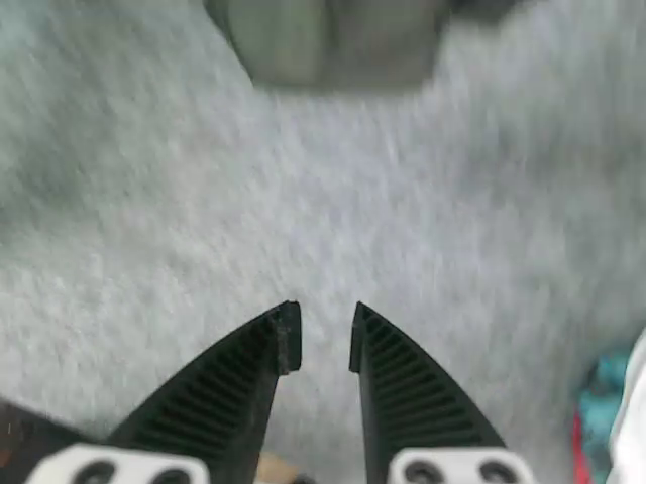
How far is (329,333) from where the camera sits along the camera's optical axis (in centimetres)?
24.1

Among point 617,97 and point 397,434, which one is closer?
point 397,434

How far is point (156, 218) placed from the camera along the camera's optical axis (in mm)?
215

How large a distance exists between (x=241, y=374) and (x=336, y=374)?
0.521 feet

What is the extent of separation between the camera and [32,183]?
208 mm

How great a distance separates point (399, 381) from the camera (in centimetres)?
10.0

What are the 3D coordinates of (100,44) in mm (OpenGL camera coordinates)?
(-94, 80, -184)

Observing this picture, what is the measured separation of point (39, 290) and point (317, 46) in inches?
7.15

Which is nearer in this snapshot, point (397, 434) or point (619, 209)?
point (397, 434)

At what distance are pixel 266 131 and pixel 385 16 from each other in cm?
6.6

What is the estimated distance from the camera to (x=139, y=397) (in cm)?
26.0

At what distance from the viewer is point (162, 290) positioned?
0.758ft

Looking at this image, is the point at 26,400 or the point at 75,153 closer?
the point at 75,153

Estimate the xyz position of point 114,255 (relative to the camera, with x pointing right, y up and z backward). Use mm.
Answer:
(-107, -6, -223)

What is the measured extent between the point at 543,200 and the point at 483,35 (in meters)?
0.078

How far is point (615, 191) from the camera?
0.208 metres

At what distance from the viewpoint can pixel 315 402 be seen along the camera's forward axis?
0.854 feet
